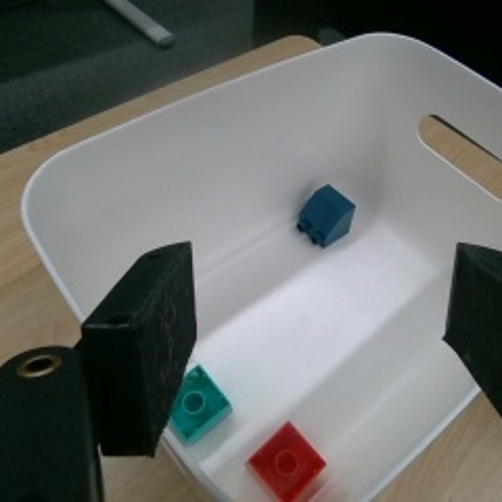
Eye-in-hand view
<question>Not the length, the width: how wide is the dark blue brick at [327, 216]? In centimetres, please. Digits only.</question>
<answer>4.0</answer>
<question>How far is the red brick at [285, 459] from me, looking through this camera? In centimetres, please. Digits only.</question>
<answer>25.6</answer>
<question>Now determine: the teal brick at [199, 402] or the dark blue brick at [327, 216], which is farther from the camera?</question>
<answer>dark blue brick</answer>
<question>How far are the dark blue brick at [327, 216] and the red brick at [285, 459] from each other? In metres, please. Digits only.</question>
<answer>0.176</answer>
